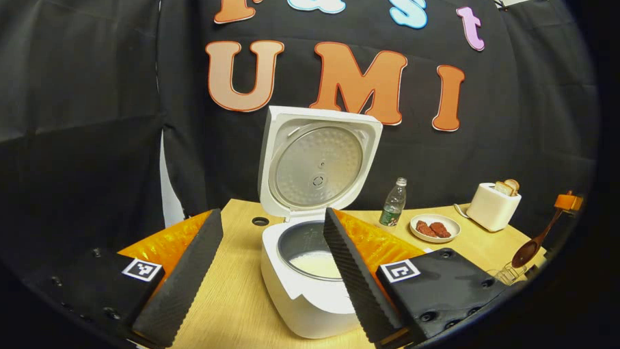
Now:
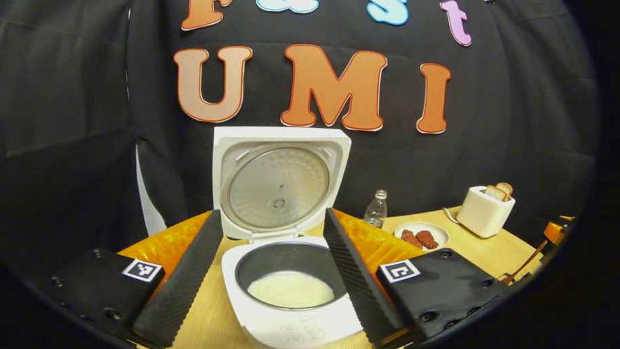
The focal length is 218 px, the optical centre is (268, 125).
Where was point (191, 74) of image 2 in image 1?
[222, 65]
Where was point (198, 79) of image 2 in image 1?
[230, 69]
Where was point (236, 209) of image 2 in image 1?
[280, 185]
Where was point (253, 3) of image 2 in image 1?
[284, 2]
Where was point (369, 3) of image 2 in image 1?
[391, 6]
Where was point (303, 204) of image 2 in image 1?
[338, 184]
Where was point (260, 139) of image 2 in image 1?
[310, 117]
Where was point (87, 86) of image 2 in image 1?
[119, 71]
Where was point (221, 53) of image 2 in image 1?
[254, 46]
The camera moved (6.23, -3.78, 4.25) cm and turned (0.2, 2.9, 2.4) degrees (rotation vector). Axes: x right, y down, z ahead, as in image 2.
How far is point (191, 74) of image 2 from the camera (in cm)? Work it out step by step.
Match in image 1: (222, 65)
Lens distortion: too large to triangulate
Depth by eye: about 79.2 cm
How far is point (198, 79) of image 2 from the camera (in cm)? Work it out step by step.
Match in image 1: (230, 69)
Lens distortion: too large to triangulate
Depth by eye: about 78.9 cm
